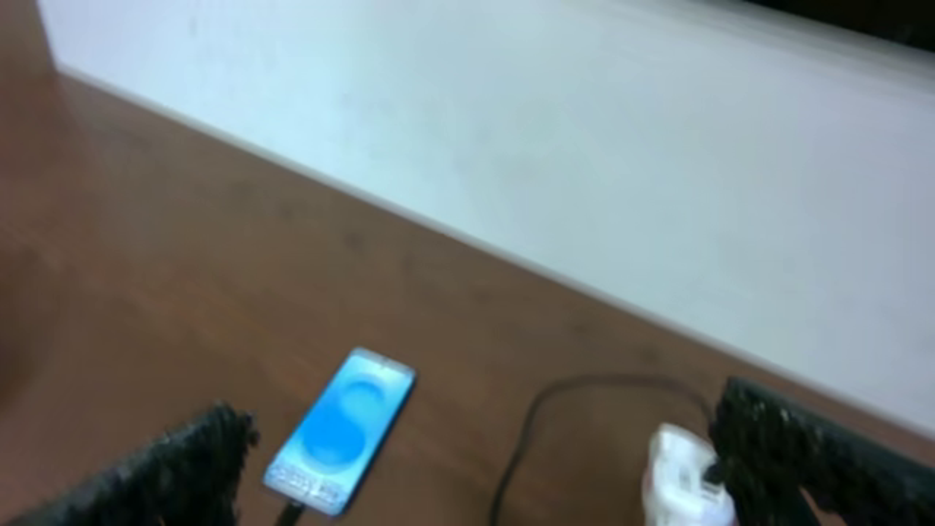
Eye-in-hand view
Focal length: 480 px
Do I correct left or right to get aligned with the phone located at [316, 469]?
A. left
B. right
A
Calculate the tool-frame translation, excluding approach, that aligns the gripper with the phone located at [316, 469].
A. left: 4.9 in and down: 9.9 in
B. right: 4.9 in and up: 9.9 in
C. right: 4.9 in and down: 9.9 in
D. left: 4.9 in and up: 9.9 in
A
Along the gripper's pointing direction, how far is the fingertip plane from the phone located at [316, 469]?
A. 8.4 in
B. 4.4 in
A
